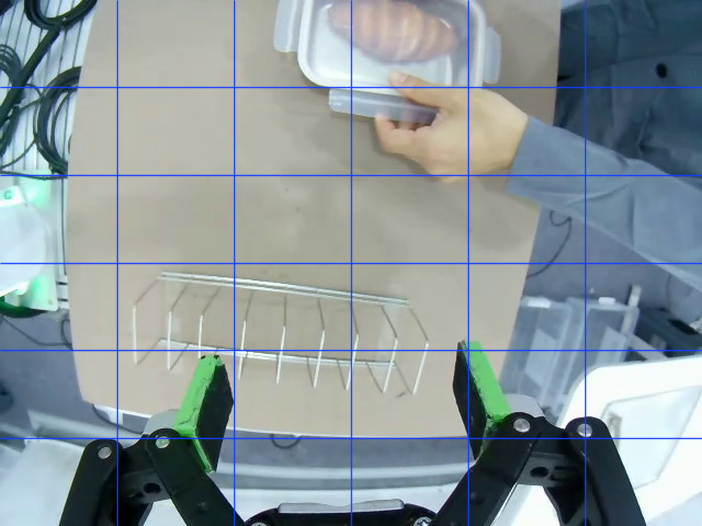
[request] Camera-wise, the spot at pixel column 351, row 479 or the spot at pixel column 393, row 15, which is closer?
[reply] spot at pixel column 393, row 15
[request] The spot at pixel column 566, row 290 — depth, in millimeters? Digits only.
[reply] 1509
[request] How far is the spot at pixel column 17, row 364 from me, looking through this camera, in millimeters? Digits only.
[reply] 1409
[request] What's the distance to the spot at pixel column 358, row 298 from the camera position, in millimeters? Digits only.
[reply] 469
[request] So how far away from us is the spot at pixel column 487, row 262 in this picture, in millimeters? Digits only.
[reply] 472
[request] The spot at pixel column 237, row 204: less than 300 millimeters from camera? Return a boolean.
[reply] false
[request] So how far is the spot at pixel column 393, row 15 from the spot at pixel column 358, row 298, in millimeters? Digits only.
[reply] 321
